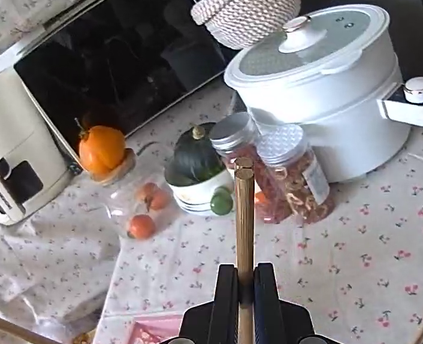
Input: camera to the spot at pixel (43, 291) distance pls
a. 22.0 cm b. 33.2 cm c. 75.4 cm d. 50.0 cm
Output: c. 75.4 cm
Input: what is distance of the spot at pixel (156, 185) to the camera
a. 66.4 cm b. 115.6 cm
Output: a. 66.4 cm
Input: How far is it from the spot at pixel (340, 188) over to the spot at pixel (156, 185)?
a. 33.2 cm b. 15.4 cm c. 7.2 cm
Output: a. 33.2 cm
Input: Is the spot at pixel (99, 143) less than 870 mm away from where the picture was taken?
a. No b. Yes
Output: b. Yes
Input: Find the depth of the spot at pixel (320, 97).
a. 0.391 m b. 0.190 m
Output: a. 0.391 m
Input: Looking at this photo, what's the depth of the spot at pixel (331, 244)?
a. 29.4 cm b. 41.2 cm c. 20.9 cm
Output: b. 41.2 cm
